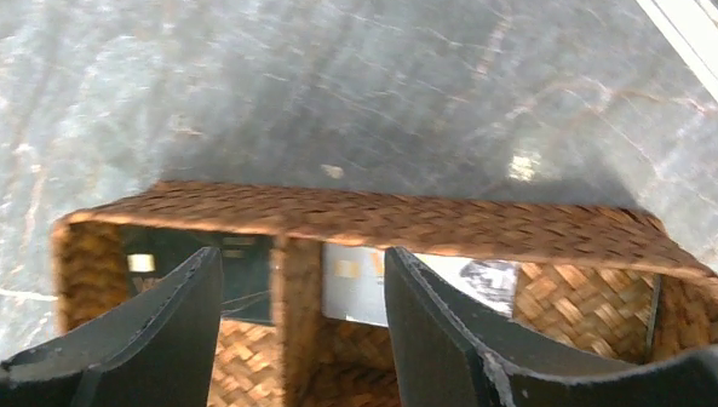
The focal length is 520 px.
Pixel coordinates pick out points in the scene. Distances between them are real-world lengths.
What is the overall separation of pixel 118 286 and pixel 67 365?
21.6 cm

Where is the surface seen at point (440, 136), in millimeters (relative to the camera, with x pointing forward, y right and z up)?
(252, 38, 32)

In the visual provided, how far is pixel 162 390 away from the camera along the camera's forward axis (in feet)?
0.277

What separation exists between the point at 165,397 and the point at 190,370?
0.056 ft

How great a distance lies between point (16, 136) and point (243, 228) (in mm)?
209

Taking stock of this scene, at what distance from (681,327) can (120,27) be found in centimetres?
29.9

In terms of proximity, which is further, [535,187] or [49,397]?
[535,187]

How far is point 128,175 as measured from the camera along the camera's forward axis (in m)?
0.293

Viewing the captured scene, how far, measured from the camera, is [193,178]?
0.934 ft

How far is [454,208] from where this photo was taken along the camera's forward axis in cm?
23.5

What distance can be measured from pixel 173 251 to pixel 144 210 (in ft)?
0.113

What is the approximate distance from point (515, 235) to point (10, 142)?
0.989 ft

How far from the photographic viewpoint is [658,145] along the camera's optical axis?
23.4cm

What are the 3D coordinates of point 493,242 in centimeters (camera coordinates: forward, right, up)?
(18.8, 4.6, -1.4)

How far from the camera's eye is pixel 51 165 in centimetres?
30.4

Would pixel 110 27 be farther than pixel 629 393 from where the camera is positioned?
Yes

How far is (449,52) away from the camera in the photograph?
0.800ft

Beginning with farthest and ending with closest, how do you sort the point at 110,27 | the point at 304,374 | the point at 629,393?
the point at 110,27, the point at 304,374, the point at 629,393

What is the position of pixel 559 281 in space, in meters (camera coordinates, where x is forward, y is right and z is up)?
(0.252, 0.092, -0.036)

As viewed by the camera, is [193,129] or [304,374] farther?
[193,129]

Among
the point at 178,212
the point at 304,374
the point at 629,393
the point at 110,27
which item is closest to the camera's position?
the point at 629,393

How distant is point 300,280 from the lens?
22.2 centimetres

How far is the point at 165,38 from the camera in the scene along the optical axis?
0.272 meters
